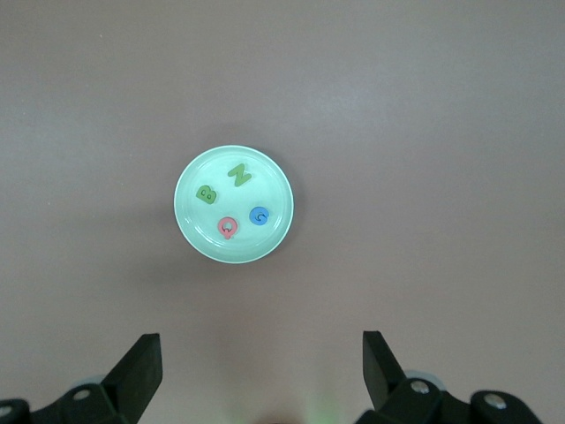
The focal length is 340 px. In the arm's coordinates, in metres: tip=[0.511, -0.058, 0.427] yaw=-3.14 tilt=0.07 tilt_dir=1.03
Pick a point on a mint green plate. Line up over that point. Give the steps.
Mint green plate: pixel (234, 202)
Where the gripper would land: (284, 204)
Error right in the picture ≈ -0.087 m
Error up in the picture ≈ 0.002 m
Picture right, in the arm's axes = (cos(yaw), sin(yaw)) = (cos(-3.14), sin(-3.14)) = (-1.000, -0.002)
Picture up, in the arm's axes = (-sin(yaw), cos(yaw)) = (0.002, -1.000)
Move = error right · picture right + error up · picture up = -0.087 · (-1.000, -0.002) + 0.002 · (0.002, -1.000) = (0.087, -0.002) m
Goal = tip + move = (0.511, -0.058) + (0.087, -0.002) = (0.598, -0.060) m
Distance to move = √(0.087² + (-0.002)²) = 0.087 m
Lined up to begin with (within 0.02 m)? 0.087 ≥ 0.02, so no
